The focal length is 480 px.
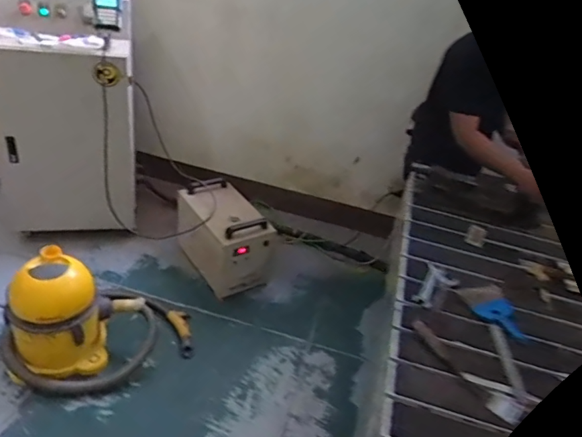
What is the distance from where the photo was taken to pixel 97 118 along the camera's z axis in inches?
73.86

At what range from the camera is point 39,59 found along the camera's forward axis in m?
1.722

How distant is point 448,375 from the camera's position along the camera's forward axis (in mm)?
1075

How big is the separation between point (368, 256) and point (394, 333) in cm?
146.1

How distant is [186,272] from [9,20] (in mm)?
1334

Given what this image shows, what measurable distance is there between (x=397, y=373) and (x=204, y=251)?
1.265 meters

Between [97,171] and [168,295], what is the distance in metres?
0.658

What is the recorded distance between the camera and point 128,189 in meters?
2.155

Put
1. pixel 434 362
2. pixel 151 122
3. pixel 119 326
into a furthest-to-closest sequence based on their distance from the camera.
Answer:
1. pixel 151 122
2. pixel 119 326
3. pixel 434 362

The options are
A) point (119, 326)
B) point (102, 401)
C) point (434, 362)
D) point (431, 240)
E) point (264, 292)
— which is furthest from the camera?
point (264, 292)

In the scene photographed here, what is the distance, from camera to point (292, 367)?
6.457 ft

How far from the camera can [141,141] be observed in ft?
8.331

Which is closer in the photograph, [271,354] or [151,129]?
[271,354]

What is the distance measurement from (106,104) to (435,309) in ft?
4.758

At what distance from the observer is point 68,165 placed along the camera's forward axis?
203.0cm

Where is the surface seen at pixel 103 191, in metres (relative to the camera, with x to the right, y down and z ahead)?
(-0.813, -0.118, 2.079)

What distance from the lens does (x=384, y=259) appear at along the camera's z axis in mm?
2553

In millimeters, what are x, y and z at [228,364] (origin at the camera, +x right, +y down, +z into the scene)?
(-248, 583, 1914)

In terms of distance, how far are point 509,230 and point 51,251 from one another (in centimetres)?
158.3

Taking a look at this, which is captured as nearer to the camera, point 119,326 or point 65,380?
point 65,380

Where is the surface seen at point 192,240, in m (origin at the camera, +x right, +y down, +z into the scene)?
(-0.442, 0.097, 2.142)

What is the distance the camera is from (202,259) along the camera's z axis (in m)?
2.186

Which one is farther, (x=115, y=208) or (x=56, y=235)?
(x=56, y=235)
